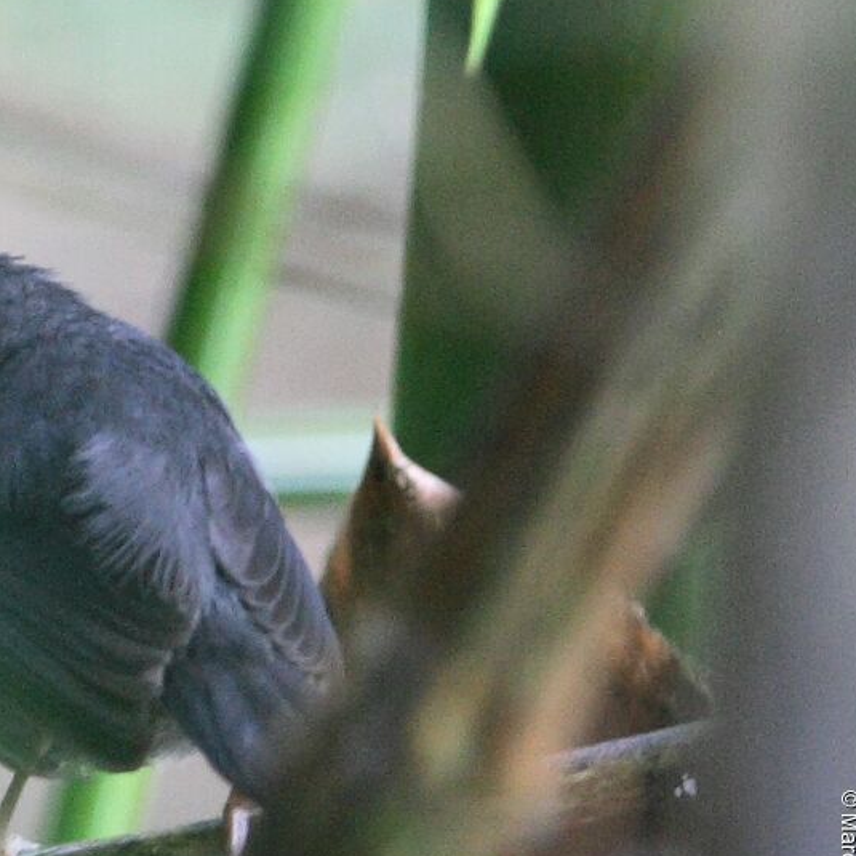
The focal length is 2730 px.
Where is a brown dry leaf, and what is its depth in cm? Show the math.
Location: (404, 540)
Edge pixels: (348, 517), (703, 716)
Size in pixels = sqrt((703 - 348)**2 + (716 - 517)**2) = 407 px
Actual size ~ 4.7 cm
Distance = focal length * actual size / size in pixels = 2730 * 4.7 / 407 = 31.5 cm
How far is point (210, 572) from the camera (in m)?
0.418
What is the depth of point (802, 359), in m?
0.219
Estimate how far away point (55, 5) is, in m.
0.428
